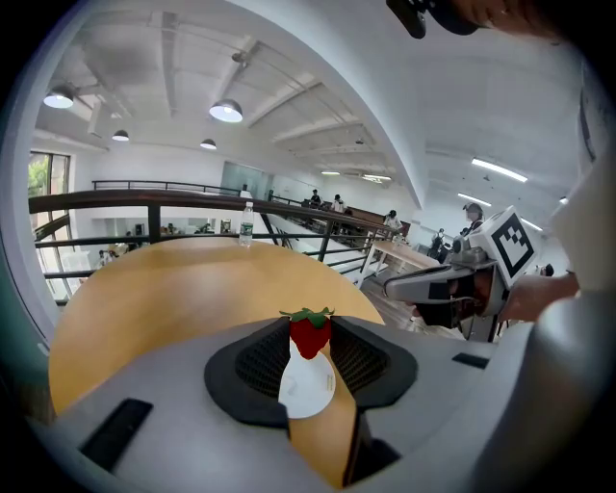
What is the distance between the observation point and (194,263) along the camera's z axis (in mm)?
461

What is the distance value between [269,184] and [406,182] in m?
5.394

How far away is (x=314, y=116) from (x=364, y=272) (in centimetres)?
421.5

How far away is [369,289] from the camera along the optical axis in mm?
2132

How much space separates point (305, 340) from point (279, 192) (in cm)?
660.2

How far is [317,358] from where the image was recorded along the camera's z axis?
25.3 cm

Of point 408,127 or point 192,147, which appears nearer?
point 408,127

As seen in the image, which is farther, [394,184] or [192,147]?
[394,184]

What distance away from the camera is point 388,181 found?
518.1cm

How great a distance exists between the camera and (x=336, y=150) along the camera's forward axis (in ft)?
14.876

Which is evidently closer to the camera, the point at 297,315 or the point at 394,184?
the point at 297,315

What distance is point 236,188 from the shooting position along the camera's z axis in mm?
5338

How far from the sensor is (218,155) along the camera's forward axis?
4348 mm

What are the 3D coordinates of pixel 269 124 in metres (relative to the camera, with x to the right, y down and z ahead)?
(-1.290, -4.109, 4.040)

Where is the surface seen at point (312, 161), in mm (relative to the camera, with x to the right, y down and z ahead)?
(190, -3635, 5783)

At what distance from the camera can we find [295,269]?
0.629 metres

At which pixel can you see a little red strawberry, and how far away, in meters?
(309, 333), 0.107 meters

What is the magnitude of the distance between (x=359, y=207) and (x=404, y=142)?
12.670 ft
